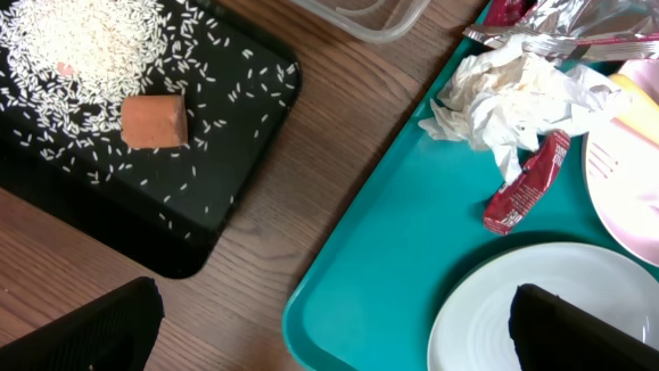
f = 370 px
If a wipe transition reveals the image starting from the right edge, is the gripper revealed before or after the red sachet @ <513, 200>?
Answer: after
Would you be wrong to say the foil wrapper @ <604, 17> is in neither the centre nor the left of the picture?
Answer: no
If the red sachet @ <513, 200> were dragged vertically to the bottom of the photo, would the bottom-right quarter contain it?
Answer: yes
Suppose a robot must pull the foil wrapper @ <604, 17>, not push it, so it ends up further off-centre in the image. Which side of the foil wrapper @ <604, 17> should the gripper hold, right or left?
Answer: right
